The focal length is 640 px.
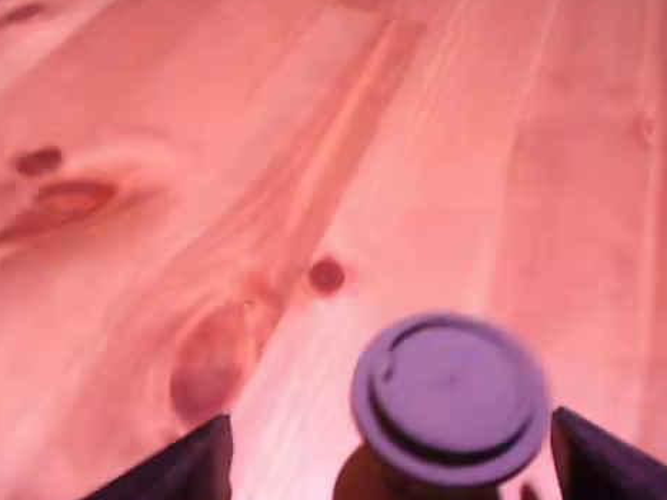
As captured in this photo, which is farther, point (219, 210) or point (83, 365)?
point (219, 210)

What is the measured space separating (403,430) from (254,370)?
0.209 feet

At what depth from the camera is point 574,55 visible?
0.263 metres

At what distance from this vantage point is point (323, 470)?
0.476ft

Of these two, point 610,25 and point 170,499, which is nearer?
point 170,499

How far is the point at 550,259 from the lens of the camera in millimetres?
188

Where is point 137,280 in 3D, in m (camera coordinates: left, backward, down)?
(0.055, -0.186, 0.009)

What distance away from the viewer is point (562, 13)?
286mm

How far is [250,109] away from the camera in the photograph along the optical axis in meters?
0.242

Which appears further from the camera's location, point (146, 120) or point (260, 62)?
point (260, 62)

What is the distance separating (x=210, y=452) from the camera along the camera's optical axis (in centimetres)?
11.3

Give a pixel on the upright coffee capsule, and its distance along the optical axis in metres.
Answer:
(449,395), 0.113 metres

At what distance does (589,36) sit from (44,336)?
0.237 meters

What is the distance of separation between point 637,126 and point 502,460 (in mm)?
167

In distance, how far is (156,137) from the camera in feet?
0.758

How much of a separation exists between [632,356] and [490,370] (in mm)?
68

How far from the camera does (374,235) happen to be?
196 mm

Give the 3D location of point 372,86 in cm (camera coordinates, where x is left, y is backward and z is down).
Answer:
(-1.5, -25.1, -6.3)
